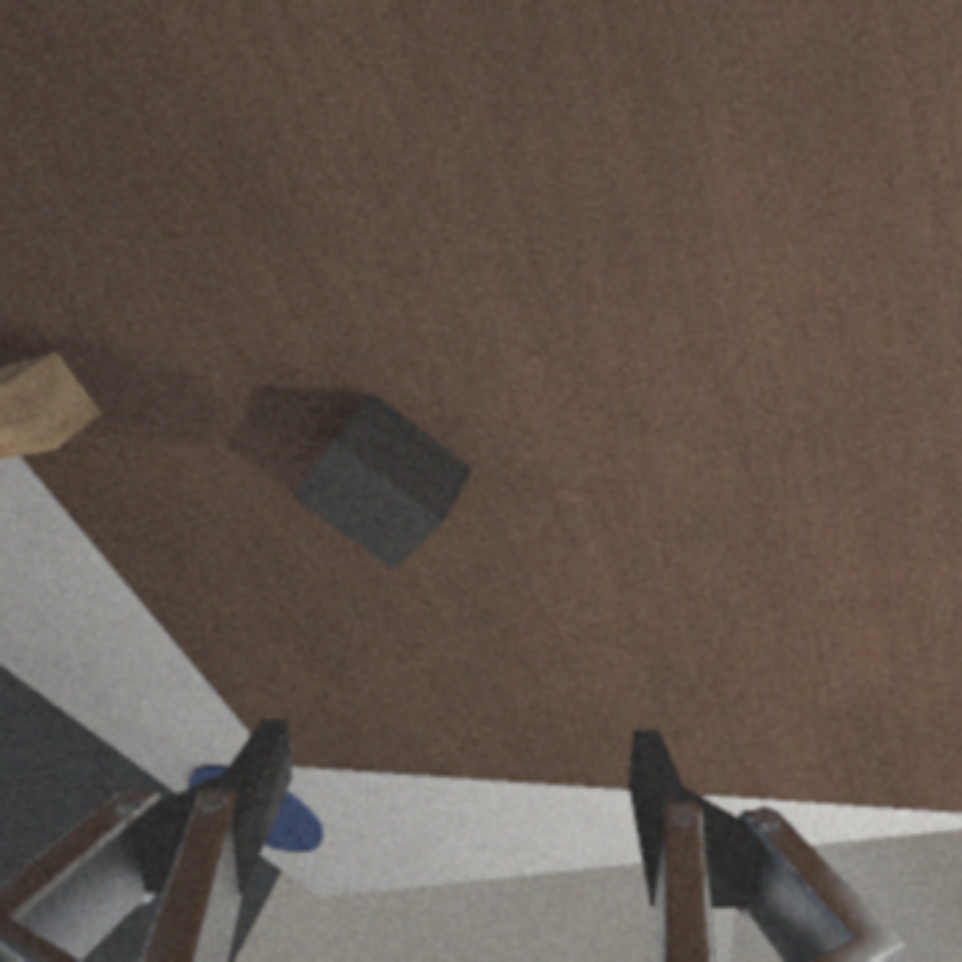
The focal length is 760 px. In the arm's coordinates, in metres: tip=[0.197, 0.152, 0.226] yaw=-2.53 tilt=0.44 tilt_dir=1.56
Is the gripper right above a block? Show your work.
Block: pixel (383, 482)
Spot straight below the gripper: (589, 427)
Gap right in the image ≈ -0.065 m
Gap up in the image ≈ -0.018 m
Image right, in the arm's axes = (cos(yaw), sin(yaw)) = (cos(-2.53), sin(-2.53)) = (-0.819, -0.574)
Image up, in the arm's axes = (-sin(yaw), cos(yaw)) = (0.574, -0.819)
Move = gap right · image right + gap up · image up = -0.065 · (-0.819, -0.574) + (-0.018) · (0.574, -0.819) = (0.043, 0.052) m
New position = tip + move = (0.197, 0.152) + (0.043, 0.052) = (0.240, 0.204) m
Distance to move = √(0.043² + 0.052²) = 0.067 m
Lined up (within 0.02 m)? 0.067 ≥ 0.02, so no
